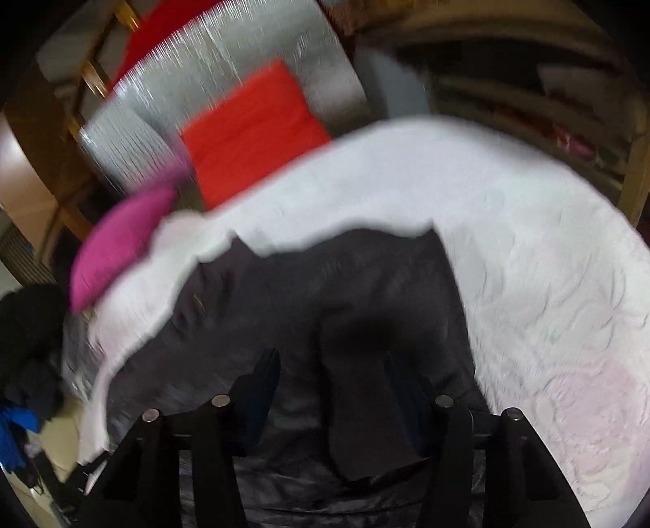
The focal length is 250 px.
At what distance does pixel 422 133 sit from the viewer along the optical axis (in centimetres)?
38.2

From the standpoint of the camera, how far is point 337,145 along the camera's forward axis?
0.494 metres

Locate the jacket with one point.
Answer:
(325,293)

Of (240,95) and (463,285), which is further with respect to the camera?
(240,95)

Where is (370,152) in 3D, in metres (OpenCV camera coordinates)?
(0.075, -0.241, 0.404)

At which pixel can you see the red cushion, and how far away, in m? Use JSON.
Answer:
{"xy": [252, 130], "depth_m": 0.541}

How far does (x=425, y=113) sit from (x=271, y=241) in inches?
30.66

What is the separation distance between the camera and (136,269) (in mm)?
459

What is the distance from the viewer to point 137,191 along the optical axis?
711mm

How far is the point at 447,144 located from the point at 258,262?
344mm

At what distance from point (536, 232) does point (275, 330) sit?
0.872 ft

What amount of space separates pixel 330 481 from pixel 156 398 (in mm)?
241

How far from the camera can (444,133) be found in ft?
1.155

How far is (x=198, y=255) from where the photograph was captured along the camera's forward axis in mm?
457

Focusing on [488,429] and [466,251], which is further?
[466,251]

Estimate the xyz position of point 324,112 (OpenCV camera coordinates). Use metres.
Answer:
(-0.015, -0.540, 0.644)

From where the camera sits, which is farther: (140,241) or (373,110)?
(373,110)

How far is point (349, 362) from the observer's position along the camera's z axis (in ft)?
0.581

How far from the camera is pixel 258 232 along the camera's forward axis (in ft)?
1.255
